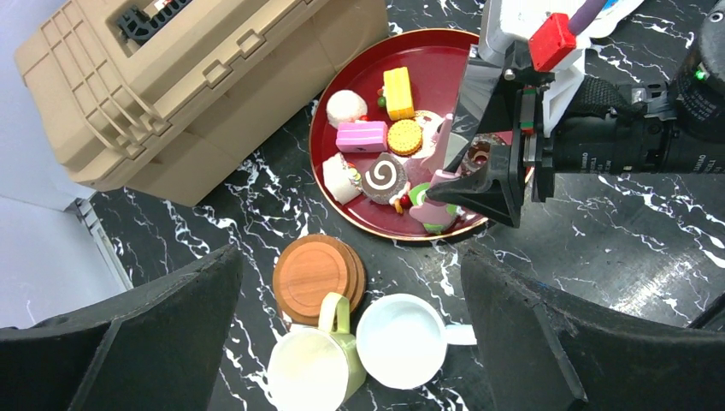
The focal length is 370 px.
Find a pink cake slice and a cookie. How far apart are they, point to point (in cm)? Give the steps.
Pink cake slice: at (361, 136), depth ≈ 49.1 cm
Cookie: at (406, 132), depth ≈ 49.2 cm
Offset across the image ≈ 6.1 cm
Depth offset = 49.2 − 49.1 = 0.1 cm
Total distance = √(offset across the image² + depth offset²) = √(6.1² + 0.1²) = 6.1 cm
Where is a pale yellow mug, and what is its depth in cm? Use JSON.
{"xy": [315, 372], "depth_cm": 35.0}
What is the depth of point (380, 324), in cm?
36.7
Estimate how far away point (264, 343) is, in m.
0.484
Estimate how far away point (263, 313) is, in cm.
49.6
